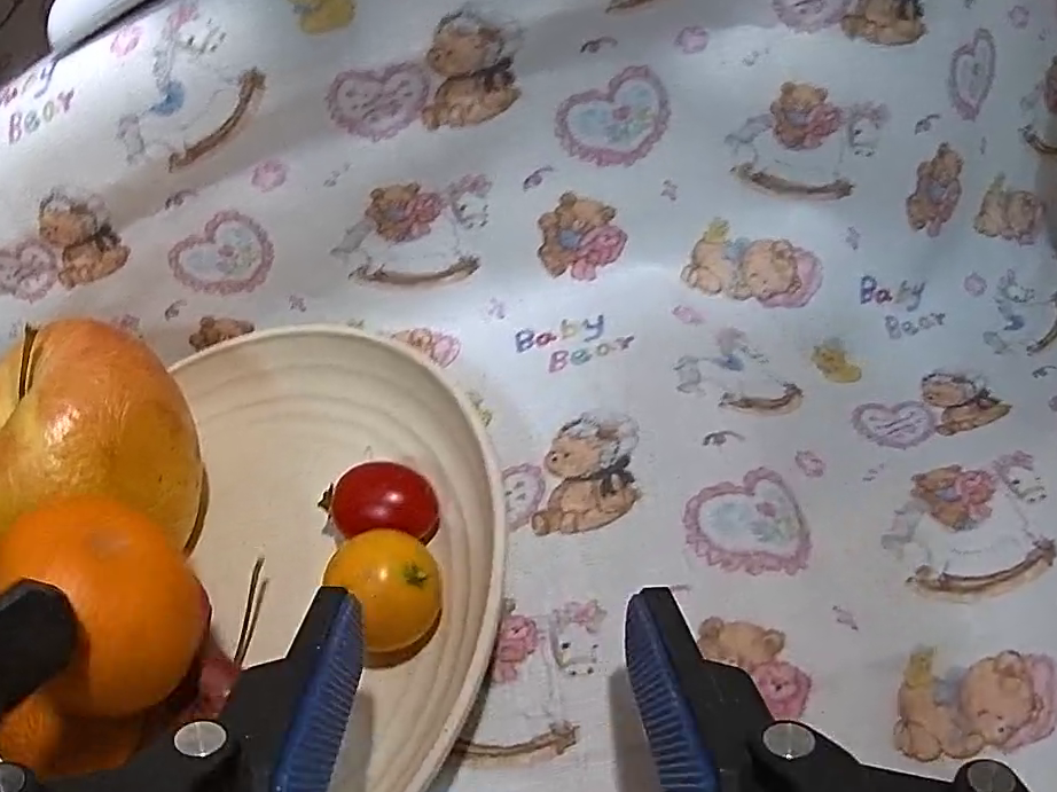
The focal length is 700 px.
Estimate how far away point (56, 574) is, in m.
0.124
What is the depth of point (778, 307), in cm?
22.6
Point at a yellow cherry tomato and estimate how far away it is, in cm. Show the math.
Position in the image: (383, 567)
Edges: (356, 535), (422, 640)
Size in the image = √((422 - 356)² + (640 - 535)²) = 124 px
True size ≈ 2.8 cm
Depth = focal length × true size / size in the image = 700 × 2.8 / 124 = 15.8 cm
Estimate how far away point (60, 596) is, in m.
0.107
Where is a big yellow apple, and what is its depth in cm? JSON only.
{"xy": [78, 412], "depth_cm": 15.9}
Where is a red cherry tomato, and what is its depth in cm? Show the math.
Position in the image: (377, 495)
Edges: (323, 498), (437, 501)
Size in the image = √((437 - 323)² + (501 - 498)²) = 114 px
True size ≈ 3.0 cm
Depth = focal length × true size / size in the image = 700 × 3.0 / 114 = 18.4 cm
